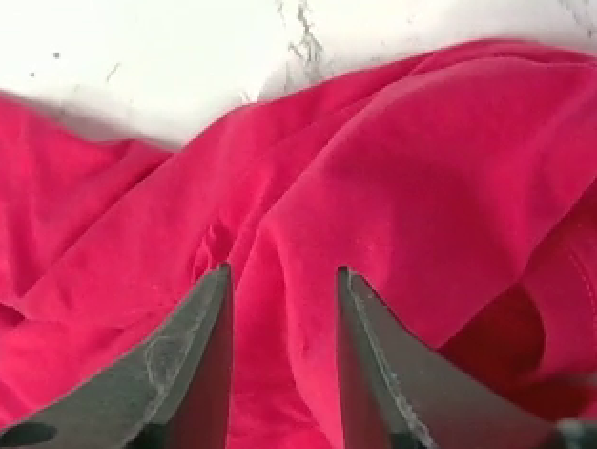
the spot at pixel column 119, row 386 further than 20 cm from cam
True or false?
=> false
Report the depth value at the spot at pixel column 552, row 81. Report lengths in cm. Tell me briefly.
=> Roughly 20.2 cm.
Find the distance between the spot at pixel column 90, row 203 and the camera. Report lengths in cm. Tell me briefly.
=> 32.7 cm, roughly.
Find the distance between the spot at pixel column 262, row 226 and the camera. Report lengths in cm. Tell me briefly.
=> Looks like 23.3 cm.
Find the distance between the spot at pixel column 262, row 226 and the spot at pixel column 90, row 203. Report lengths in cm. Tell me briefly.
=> ~12.4 cm
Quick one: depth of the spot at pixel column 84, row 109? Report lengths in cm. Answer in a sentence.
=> It's 34.9 cm away.
